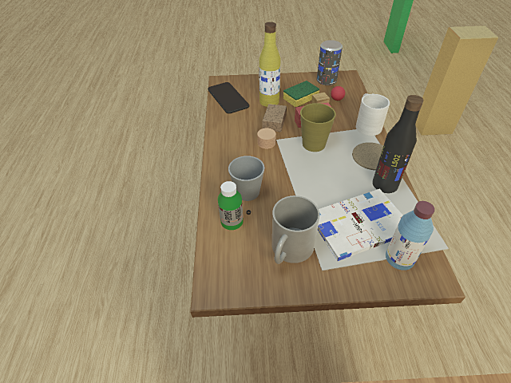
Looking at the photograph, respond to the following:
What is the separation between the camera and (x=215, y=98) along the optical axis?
110.9cm

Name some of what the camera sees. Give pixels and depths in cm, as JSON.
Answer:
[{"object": "cup", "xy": [247, 171], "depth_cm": 83.9}, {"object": "bottle", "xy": [269, 68], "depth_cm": 99.1}]

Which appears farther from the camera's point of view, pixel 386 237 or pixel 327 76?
pixel 327 76

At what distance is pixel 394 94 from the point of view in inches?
96.04

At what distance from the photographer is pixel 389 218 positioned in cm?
76.5

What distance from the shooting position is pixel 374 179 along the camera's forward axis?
2.741 ft

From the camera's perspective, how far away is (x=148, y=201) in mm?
1815

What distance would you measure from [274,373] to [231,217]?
787 millimetres

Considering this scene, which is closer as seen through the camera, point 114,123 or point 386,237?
point 386,237

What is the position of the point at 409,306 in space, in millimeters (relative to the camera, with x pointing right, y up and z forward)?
(606, -452, 1413)

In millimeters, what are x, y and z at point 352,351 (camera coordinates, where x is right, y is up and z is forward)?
(350, -578, 1301)

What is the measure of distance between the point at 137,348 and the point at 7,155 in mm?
1470

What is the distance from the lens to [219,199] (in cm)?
72.0

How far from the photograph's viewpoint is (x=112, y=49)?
2.964m

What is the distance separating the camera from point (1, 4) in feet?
12.166

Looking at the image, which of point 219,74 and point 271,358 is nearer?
point 271,358

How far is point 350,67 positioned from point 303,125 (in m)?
2.053

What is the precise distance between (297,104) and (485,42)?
49.88 inches
